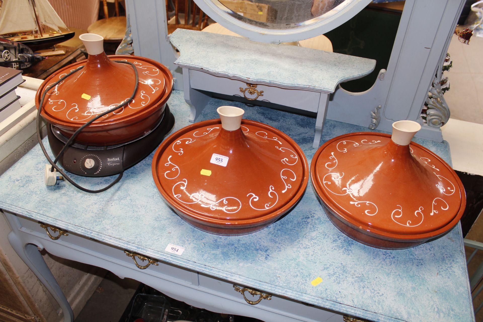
| depth diff the table drawer located at [107, 252] - the tagine lid located at [231, 170] | 16 cm |
| camera range to the spot at pixel [203, 198] | 99 cm |
| camera-to-spot at pixel [183, 275] distance | 112 cm |
| sensor-to-wooden table leg located at [320, 118] distance | 118 cm |
| the spot at pixel [275, 256] depth from viewpoint | 103 cm |
| the spot at pixel [284, 197] z distance from camera | 101 cm |
| the spot at pixel [284, 197] / the wooden table leg located at [320, 118] distance | 26 cm |
